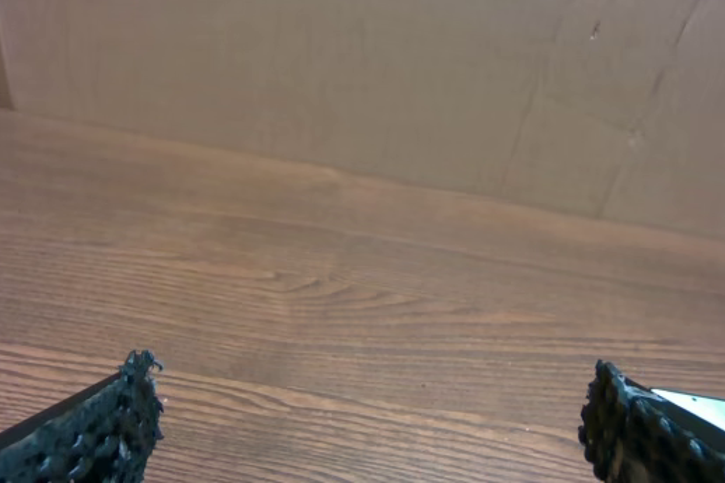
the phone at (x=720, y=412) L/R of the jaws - Right.
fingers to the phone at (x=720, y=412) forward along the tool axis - 0.174 m.
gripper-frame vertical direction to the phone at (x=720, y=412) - Down.
